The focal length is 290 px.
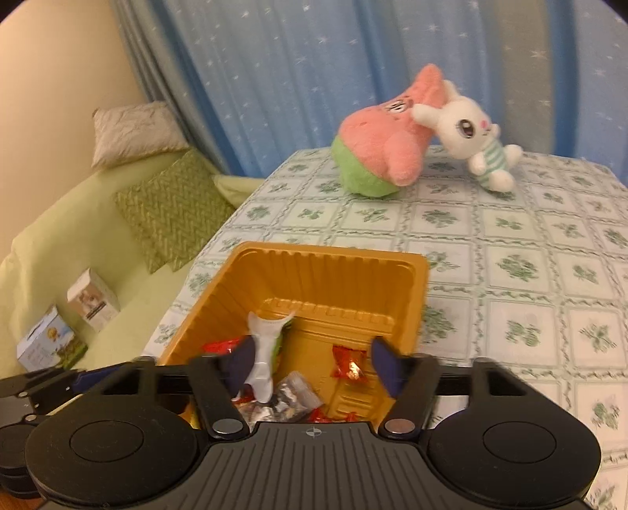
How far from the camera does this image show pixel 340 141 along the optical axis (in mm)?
424

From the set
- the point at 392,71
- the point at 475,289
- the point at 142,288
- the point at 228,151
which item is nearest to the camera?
the point at 475,289

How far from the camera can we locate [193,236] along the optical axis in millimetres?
1085

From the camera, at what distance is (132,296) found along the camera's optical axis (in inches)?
39.46

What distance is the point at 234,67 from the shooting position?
88.0 cm

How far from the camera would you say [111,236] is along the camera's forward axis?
3.241 ft

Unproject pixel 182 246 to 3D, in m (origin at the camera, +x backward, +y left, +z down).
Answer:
(-1.063, 0.506, -0.097)

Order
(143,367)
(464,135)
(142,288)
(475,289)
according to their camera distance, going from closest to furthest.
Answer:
(143,367), (475,289), (464,135), (142,288)

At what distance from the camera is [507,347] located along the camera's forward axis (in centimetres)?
22.9

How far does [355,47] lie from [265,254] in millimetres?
678

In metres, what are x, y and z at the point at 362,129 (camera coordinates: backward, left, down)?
(-0.390, -0.073, -0.208)

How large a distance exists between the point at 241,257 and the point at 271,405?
0.169m

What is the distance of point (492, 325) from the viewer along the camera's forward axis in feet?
0.821

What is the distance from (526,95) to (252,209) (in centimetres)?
61.9

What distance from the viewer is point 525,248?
29.9cm

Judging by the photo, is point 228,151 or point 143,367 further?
point 228,151

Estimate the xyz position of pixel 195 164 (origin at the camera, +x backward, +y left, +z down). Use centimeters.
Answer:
(-110.7, 49.2, -45.2)

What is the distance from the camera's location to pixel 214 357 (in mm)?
95

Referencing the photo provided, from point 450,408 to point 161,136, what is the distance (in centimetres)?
132.3

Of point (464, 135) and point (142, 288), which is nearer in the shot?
point (464, 135)

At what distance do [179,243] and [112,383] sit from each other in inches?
43.29

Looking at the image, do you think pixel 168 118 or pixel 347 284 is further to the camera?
pixel 168 118

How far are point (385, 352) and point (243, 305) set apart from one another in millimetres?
243
